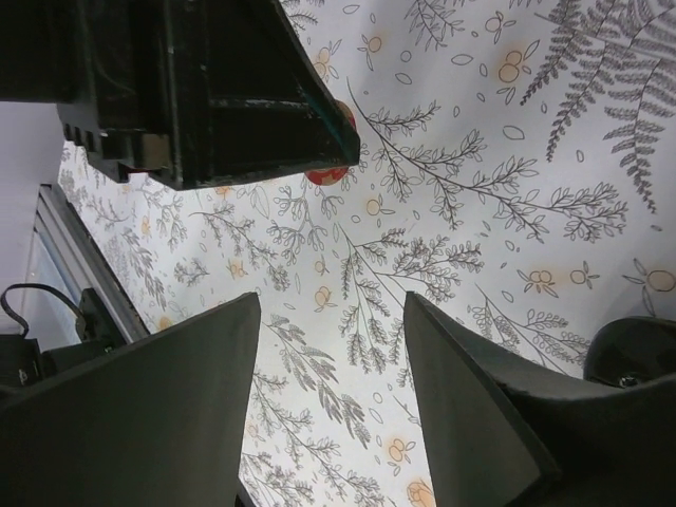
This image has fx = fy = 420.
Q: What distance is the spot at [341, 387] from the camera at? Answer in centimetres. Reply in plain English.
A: The spot at [341, 387] is at a depth of 25.9 cm.
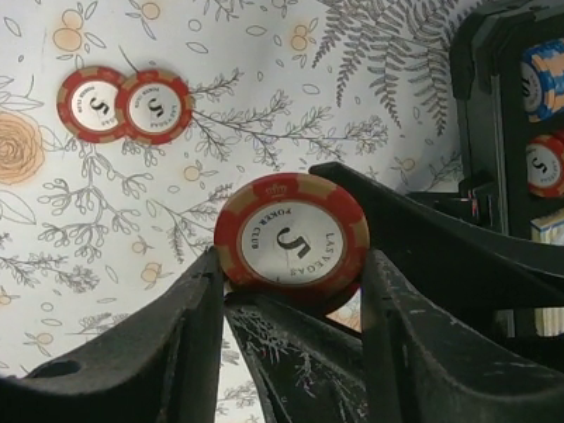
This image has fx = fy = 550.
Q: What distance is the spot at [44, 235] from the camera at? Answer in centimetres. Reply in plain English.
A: The spot at [44, 235] is at a depth of 30.8 cm.
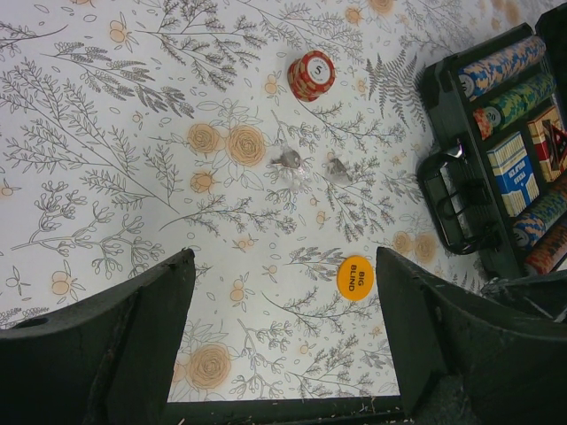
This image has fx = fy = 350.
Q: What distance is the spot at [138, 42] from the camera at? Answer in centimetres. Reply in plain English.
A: The spot at [138, 42] is at a depth of 28.6 cm.
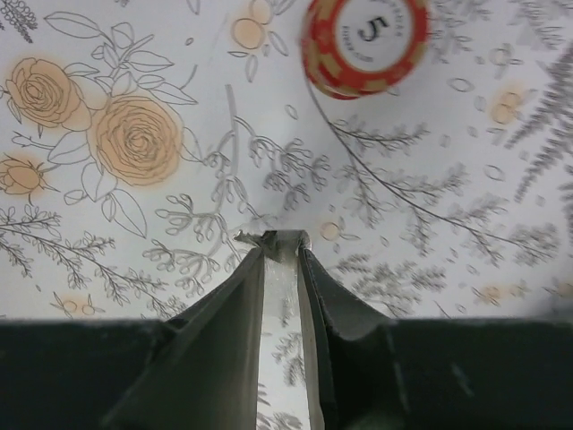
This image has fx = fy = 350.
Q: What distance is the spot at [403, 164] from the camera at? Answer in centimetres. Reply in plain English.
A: The spot at [403, 164] is at a depth of 16.1 cm.
